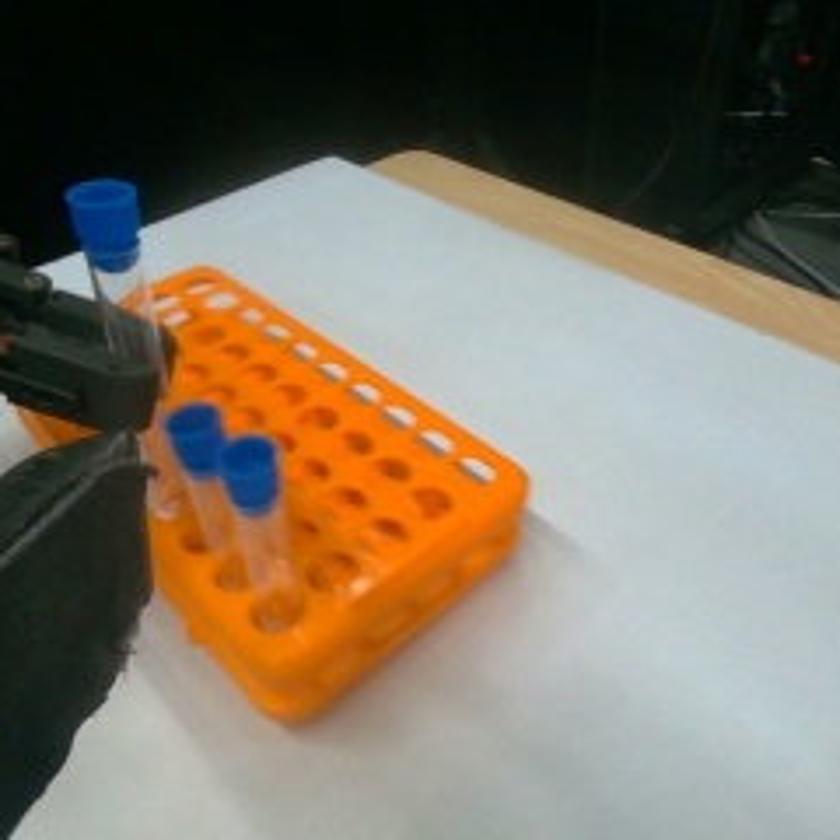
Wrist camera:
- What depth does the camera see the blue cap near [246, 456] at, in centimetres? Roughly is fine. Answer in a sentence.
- The estimated depth of the blue cap near [246, 456] from the camera is 21 cm.
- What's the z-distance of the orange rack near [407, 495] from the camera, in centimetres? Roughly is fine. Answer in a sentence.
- From the lens, the orange rack near [407, 495] is about 28 cm away.
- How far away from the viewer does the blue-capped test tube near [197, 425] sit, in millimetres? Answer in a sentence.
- Measured from the camera, the blue-capped test tube near [197, 425] is 215 mm away.
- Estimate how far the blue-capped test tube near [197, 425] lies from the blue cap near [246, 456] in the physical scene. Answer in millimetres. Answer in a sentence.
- The real-world distance between the blue cap near [246, 456] and the blue-capped test tube near [197, 425] is approximately 20 mm.
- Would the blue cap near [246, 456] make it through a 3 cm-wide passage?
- yes
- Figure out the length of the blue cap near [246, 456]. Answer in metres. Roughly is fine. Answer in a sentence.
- At full length, the blue cap near [246, 456] measures close to 0.02 m.
